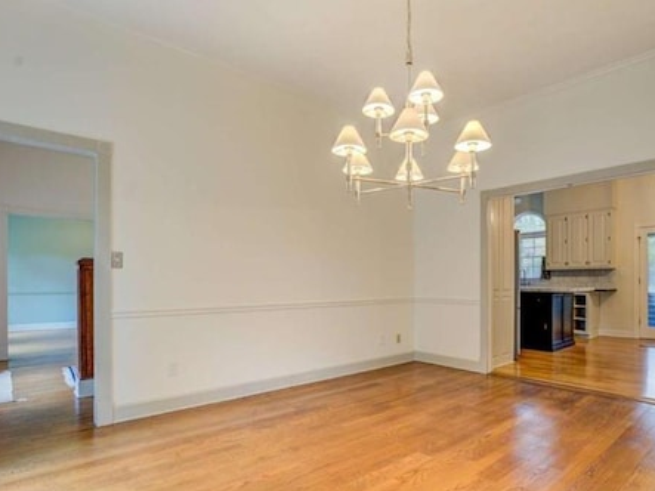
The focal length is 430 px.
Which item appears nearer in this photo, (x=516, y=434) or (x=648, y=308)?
(x=516, y=434)

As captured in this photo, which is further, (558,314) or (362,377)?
(558,314)

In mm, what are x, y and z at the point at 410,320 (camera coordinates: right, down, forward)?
(1161, 1041, 5809)

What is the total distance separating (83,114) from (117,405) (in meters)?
2.32

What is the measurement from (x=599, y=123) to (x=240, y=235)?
372 centimetres

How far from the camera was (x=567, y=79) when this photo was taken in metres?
4.22

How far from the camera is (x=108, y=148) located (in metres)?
3.70

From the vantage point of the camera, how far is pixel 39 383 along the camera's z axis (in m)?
5.05

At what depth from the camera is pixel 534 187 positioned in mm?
4585

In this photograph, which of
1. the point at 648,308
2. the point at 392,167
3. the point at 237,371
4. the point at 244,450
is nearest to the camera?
the point at 244,450

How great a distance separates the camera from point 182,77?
160 inches

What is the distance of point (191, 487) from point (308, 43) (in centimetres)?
343

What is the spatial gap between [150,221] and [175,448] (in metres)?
1.86

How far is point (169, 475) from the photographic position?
103 inches

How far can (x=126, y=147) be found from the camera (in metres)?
3.78

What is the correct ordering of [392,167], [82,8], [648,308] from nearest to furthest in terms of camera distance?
[82,8] < [392,167] < [648,308]

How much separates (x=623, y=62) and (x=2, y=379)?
7358 millimetres

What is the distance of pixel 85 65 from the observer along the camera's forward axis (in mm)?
3640

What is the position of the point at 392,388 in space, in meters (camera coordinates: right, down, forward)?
(0.70, 1.51, 4.41)

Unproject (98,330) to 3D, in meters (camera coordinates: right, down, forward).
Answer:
(-1.79, 0.69, 3.60)

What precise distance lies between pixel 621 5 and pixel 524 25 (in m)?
0.68

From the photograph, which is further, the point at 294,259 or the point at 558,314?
the point at 558,314

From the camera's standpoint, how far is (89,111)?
365 centimetres
